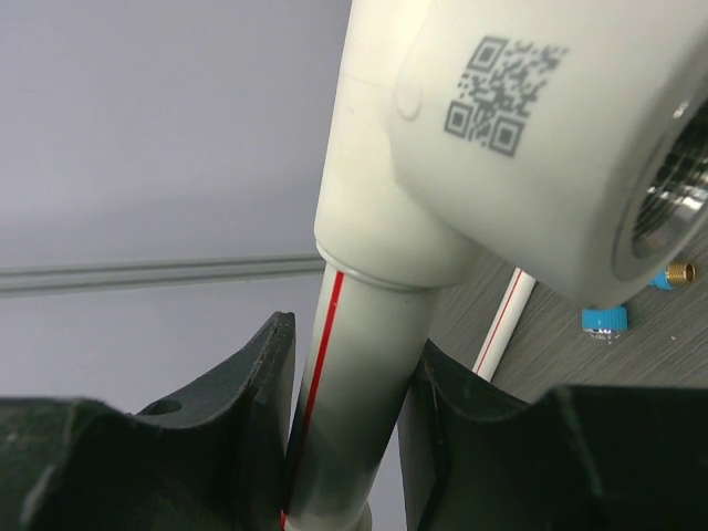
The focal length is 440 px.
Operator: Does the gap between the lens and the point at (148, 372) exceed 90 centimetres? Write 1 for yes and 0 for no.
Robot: 0
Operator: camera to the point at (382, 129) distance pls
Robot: 7.4 centimetres
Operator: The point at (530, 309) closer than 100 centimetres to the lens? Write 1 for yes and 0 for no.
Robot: 1
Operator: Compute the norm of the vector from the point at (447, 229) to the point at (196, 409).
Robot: 5.4 centimetres
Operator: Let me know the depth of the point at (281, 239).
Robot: 74.3 centimetres
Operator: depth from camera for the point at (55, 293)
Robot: 59.2 centimetres
